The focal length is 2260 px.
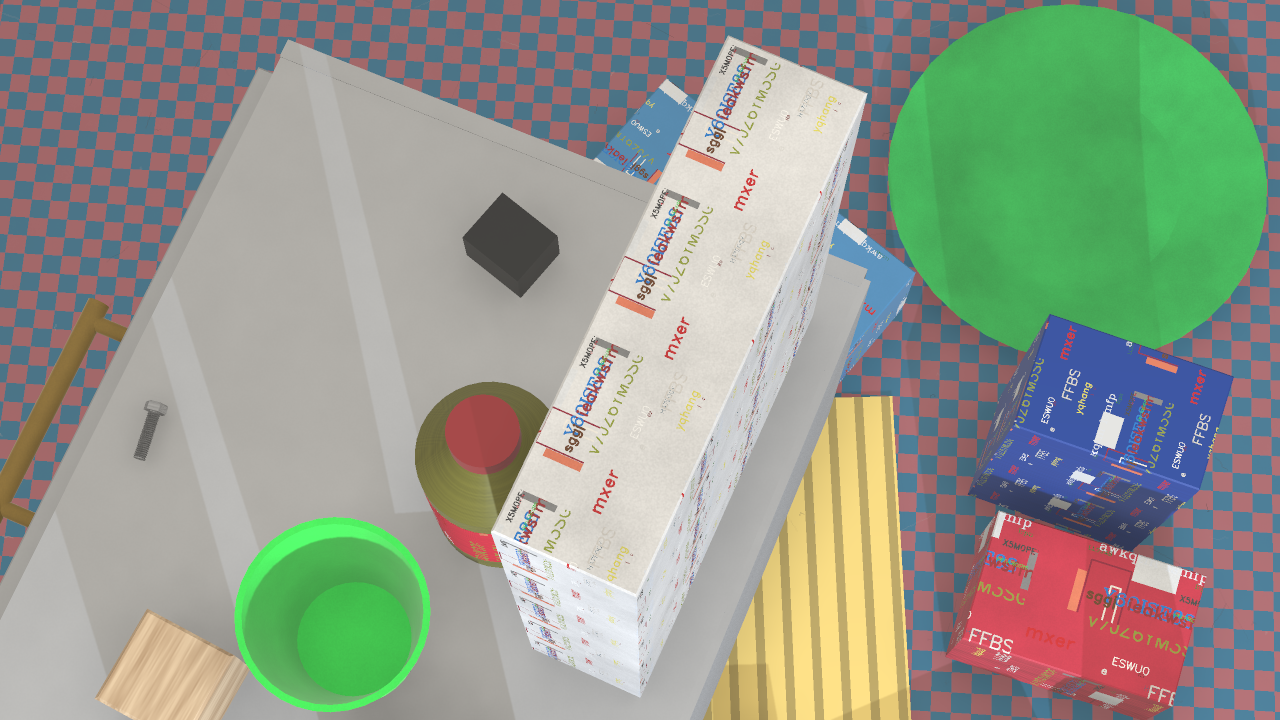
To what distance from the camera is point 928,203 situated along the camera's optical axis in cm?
133.8

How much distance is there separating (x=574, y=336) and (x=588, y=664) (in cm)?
16.3

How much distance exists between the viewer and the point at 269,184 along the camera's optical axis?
1.079m

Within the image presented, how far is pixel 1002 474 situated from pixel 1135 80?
11.08 inches

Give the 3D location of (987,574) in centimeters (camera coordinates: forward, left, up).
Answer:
(121.9, -18.7, -11.5)

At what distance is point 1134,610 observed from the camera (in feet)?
3.981

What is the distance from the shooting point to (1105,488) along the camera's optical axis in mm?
1189

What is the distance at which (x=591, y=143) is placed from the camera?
1.362m

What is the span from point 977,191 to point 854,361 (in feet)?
0.435

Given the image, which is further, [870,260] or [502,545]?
[870,260]

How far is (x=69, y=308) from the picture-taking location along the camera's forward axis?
1336 mm

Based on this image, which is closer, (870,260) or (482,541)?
(482,541)

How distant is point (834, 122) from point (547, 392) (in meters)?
0.300

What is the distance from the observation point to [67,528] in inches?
40.76

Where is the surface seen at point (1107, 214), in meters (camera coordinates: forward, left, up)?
(1.344, -0.278, 0.086)

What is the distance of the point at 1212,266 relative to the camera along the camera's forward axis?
132.6 centimetres

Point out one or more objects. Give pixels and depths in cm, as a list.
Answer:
- box [1076,616]: 121.3 cm
- bolt [149,427]: 104.0 cm

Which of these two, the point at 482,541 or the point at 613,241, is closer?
the point at 482,541
